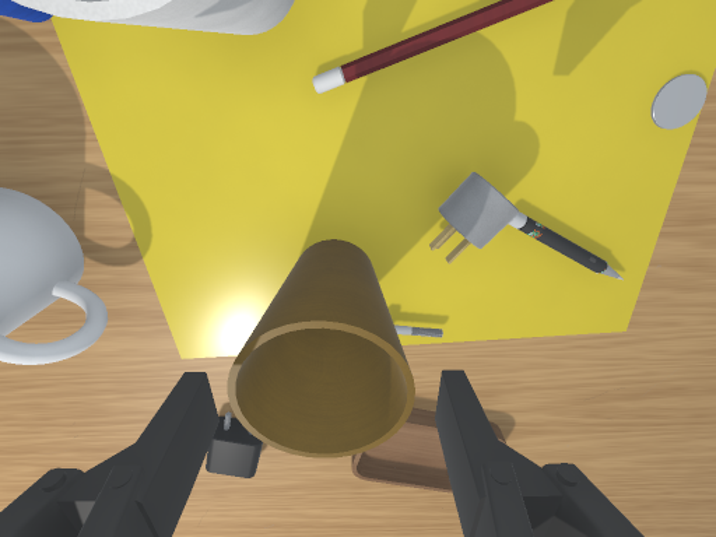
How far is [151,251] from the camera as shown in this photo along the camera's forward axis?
214 millimetres

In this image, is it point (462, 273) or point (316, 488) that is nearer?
point (462, 273)

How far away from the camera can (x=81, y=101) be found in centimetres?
17.7

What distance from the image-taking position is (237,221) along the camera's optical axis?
206 mm

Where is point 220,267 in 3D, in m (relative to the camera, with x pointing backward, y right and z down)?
(-0.219, -0.086, 0.000)

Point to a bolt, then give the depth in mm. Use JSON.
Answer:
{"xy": [418, 332], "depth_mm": 232}

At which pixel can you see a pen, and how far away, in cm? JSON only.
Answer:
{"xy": [562, 245], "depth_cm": 20.5}

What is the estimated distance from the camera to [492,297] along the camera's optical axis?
23.1 centimetres

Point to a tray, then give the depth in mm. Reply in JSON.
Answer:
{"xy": [410, 456], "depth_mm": 300}

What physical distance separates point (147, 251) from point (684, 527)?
21.98 inches

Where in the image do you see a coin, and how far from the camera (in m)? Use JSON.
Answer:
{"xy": [678, 101], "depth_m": 0.177}

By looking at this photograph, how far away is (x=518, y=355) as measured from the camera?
0.26 m

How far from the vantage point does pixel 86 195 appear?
0.652 feet

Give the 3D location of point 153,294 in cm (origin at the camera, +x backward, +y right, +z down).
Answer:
(-22.8, -13.3, 1.7)

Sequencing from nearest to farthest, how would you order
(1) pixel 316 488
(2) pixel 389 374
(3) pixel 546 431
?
1. (2) pixel 389 374
2. (3) pixel 546 431
3. (1) pixel 316 488

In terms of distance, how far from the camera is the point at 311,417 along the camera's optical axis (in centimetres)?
16.2

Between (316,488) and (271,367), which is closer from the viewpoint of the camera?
(271,367)

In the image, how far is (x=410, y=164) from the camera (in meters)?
0.19

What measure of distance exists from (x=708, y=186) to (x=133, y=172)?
12.72 inches

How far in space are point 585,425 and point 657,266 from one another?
14.7 centimetres

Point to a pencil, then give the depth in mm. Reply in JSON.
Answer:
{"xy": [424, 42], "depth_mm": 161}

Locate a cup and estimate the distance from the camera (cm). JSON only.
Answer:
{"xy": [323, 368], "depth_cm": 18.7}

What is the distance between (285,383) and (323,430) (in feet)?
0.09
